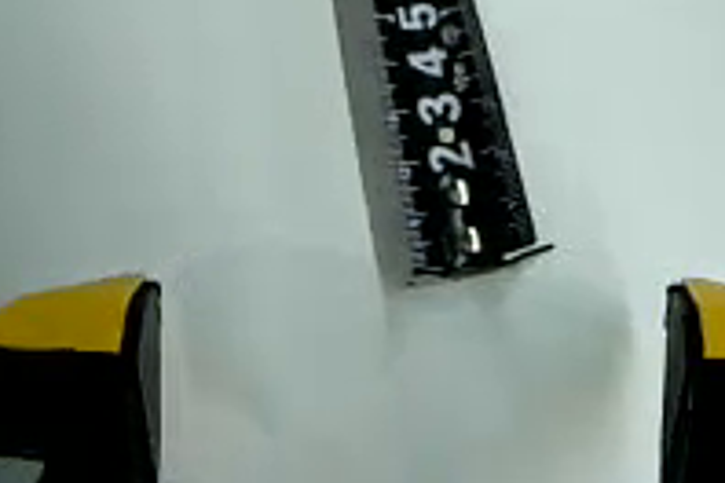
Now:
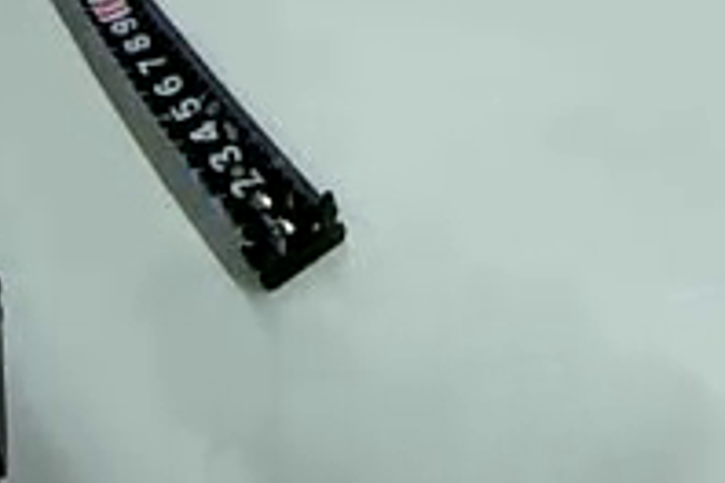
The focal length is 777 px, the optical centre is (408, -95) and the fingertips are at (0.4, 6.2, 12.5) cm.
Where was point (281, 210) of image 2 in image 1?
[477, 216]
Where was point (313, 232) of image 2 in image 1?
[500, 258]
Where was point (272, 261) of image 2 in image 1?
[438, 266]
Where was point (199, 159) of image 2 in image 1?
[407, 96]
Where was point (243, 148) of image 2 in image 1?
[465, 106]
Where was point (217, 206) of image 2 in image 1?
[403, 170]
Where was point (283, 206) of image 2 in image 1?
[482, 213]
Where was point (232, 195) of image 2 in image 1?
[426, 165]
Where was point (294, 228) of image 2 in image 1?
[482, 247]
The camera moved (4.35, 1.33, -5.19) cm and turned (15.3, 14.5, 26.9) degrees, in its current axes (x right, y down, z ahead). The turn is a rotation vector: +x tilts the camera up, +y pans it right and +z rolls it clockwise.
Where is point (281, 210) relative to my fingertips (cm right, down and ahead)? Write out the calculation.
Same point in image 1: (477, 216)
Lens distortion: significant, but it mostly cancels in the depth
Corrected for the turn = (477, 216) rotated by (-15.3, -14.5, -26.9) degrees = (486, 447)
Shift in y = 447 - 210 = 237 px
Pixels from centre = 447 - (-95) = 542 px
Depth = (focal length * move down - pixels from centre * move ahead) / shift = (777 * 1.33 - 542 * (-5.19)) / 237 = (1033.41 - (-2812.98)) / 237 = 3846.39 / 237 = 16.2 cm
Right of the camera: about -2.8 cm
Down from the camera: about 6.8 cm
From the fingertips = (right, down, depth) - fingertips = (-2.8, 6.8, 16.2) - (0.4, 6.2, 12.5) = (-3.2, 0.6, 3.7) cm
Would the fingertips close on that exact spot? no
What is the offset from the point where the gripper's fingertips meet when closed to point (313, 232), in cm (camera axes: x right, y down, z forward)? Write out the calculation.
Same point in image 1: (500, 258)
Lens distortion: significant, but it mostly cancels in the depth
Corrected for the turn = (500, 258) rotated by (-15.3, -14.5, -26.9) degrees = (532, 478)
Shift in y = 478 - 232 = 246 px
Pixels from centre = 478 - (-95) = 573 px
Depth = (focal length * move down - pixels from centre * move ahead) / shift = (777 * 1.33 - 573 * (-5.19)) / 246 = (1033.41 - (-2973.87)) / 246 = 4007.28 / 246 = 16.3 cm
Right of the camera: about -2.2 cm
Down from the camera: about 7.3 cm
From the fingertips = (right, down, depth) - fingertips = (-2.2, 7.3, 16.3) - (0.4, 6.2, 12.5) = (-2.6, 1.1, 3.8) cm
Would the fingertips close on that exact spot? no
